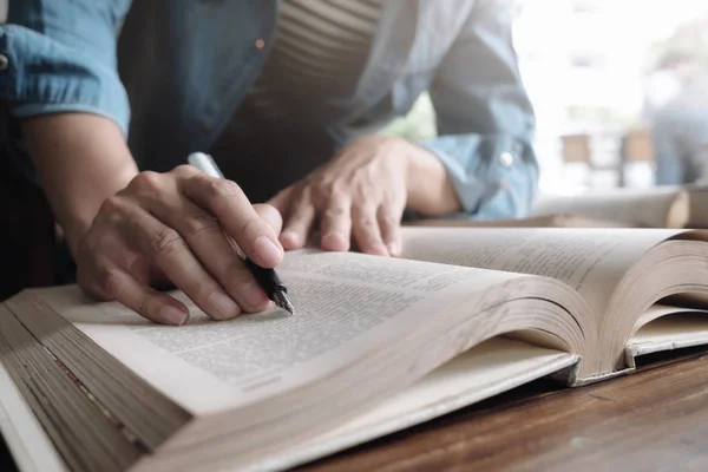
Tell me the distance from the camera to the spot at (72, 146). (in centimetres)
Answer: 60.5 cm
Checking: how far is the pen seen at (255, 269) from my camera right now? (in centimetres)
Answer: 45.8 cm
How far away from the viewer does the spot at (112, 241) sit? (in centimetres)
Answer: 49.3 cm
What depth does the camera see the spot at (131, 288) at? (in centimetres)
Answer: 47.0 cm
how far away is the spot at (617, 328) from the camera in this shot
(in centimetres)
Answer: 43.3 cm
